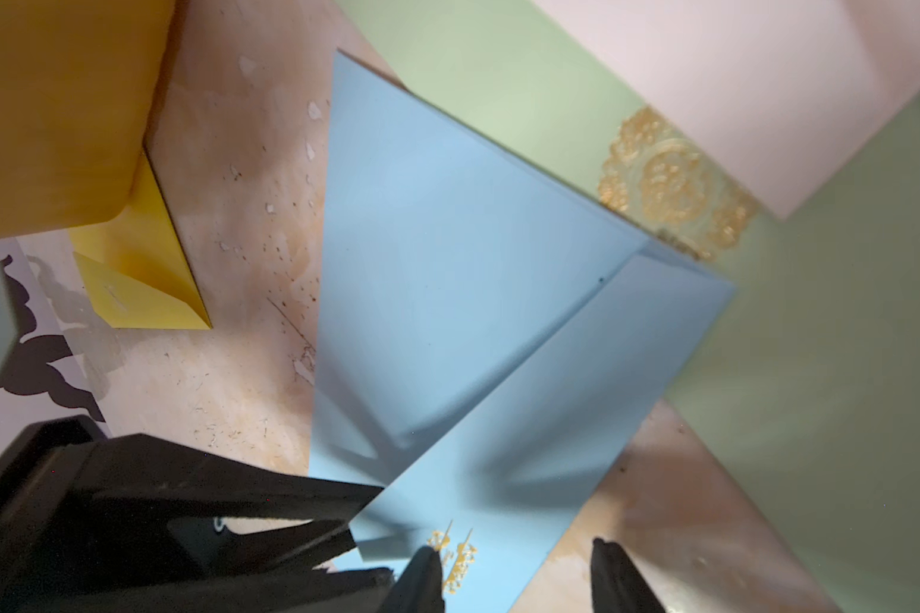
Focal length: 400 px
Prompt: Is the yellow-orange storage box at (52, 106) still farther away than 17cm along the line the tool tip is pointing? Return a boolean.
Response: false

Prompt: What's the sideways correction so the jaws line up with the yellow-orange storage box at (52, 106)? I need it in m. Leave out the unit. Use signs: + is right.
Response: -0.169

